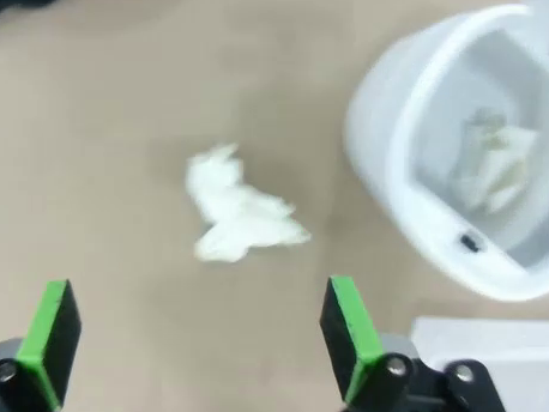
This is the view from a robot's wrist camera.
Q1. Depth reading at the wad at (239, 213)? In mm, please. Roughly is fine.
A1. It's 313 mm away.

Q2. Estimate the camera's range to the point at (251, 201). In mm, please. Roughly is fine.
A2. 311 mm or so.

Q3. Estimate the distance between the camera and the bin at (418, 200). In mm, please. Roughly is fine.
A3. Approximately 191 mm.

